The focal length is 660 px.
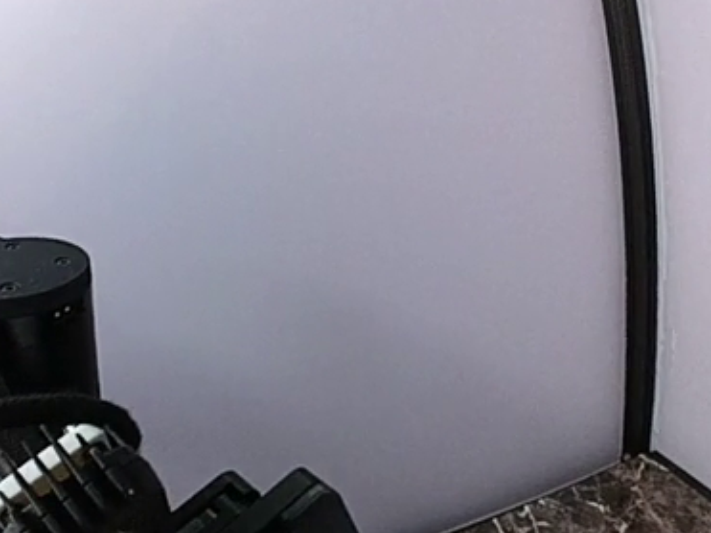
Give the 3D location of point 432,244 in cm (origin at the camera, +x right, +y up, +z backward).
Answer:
(7.8, 2.2, -66.4)

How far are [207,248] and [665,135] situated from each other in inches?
20.15

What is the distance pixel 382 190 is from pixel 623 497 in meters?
0.454

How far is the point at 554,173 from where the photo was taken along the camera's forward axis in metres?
0.698

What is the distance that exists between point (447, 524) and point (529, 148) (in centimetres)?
44.8

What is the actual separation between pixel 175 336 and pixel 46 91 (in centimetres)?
25.5

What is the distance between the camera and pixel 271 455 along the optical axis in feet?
2.143

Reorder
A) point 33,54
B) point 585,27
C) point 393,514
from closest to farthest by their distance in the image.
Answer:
point 33,54 < point 585,27 < point 393,514

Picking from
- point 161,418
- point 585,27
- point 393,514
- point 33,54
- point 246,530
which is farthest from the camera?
point 393,514

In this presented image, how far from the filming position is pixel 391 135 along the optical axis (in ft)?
2.052

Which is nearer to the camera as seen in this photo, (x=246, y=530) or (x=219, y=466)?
(x=246, y=530)

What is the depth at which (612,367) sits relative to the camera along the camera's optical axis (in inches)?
31.11

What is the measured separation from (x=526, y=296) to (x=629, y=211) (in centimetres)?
16.7

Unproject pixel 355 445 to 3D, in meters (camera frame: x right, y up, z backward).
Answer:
(0.002, -0.191, -0.684)

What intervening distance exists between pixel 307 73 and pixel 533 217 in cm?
29.0

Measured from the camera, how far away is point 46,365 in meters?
0.198

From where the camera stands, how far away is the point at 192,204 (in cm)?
57.5

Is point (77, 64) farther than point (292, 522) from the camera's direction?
Yes

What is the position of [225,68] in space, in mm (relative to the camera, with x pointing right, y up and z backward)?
(-113, 177, -558)

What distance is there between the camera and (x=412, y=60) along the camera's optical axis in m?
0.616

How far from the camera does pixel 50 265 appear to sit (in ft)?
0.686

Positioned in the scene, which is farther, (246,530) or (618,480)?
(618,480)

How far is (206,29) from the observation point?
0.545m
